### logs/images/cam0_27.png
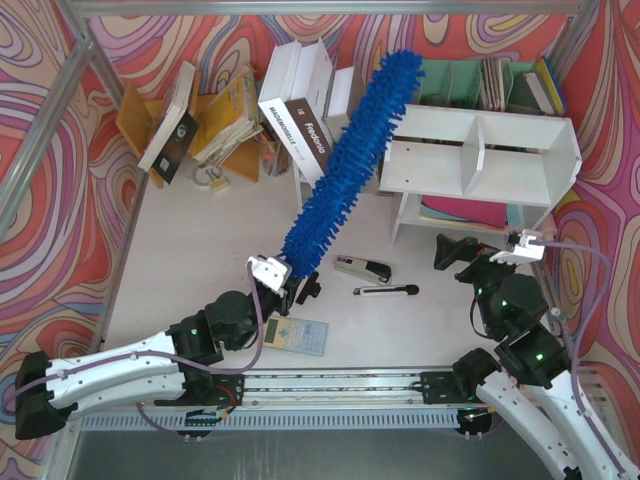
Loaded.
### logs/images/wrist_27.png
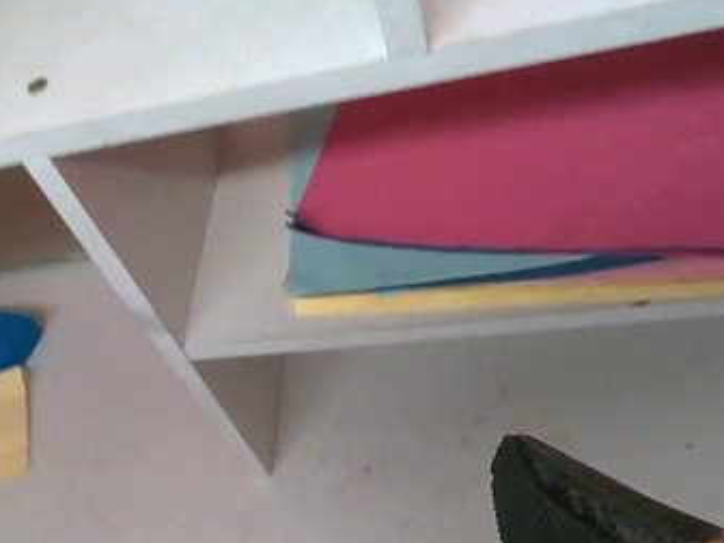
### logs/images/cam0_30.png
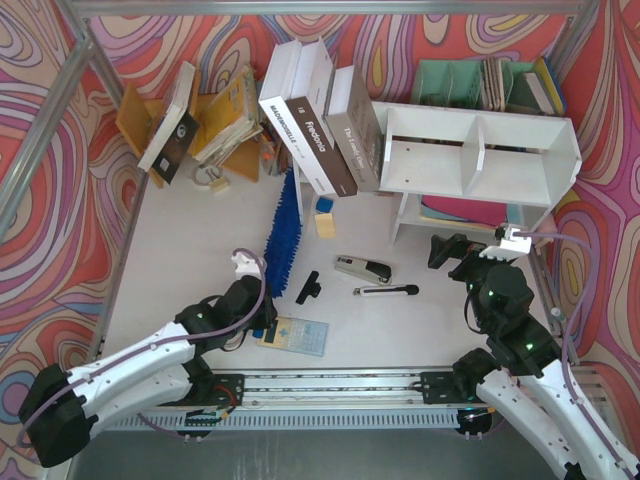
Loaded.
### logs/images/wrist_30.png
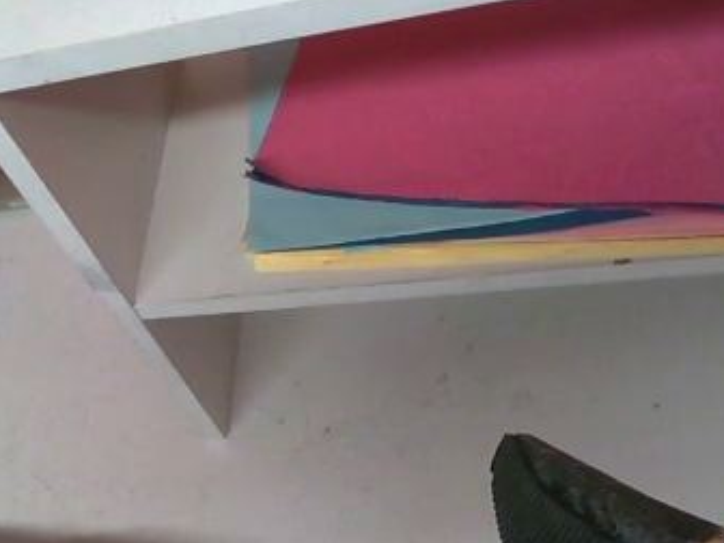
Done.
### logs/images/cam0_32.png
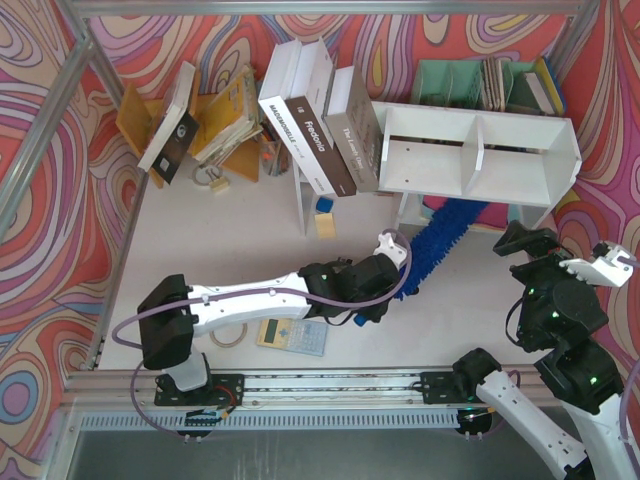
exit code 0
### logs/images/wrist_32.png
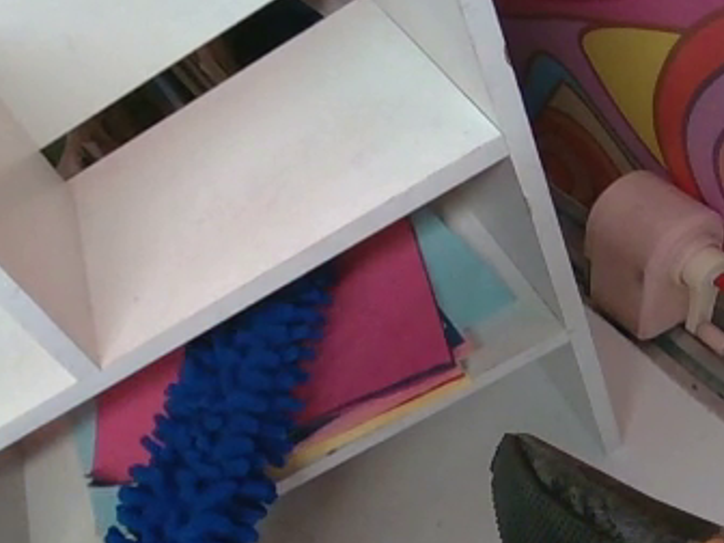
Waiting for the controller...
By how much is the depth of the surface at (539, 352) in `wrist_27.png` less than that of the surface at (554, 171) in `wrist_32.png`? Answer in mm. 237 mm
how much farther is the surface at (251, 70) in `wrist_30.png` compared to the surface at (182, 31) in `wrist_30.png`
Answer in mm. 172 mm
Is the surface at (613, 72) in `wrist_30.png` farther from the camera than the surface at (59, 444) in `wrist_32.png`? No
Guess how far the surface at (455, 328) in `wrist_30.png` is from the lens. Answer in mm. 446 mm
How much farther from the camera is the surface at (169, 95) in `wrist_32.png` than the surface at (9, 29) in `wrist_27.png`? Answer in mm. 237 mm
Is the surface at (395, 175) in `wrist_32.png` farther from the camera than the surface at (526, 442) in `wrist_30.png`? Yes
